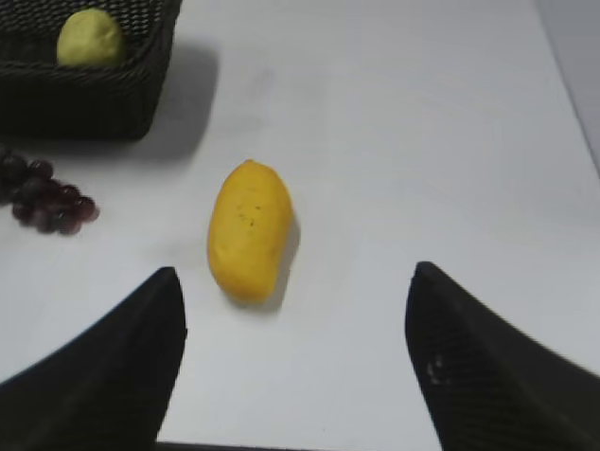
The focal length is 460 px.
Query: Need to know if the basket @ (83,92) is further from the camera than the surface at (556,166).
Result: No
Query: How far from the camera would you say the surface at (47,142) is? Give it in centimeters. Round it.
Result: About 46 cm
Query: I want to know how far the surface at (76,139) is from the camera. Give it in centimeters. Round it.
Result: About 45 cm
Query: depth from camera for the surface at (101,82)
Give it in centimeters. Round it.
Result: About 37 cm
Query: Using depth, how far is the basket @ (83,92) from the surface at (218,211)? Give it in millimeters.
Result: About 153 mm
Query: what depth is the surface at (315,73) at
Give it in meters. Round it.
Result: About 0.52 m
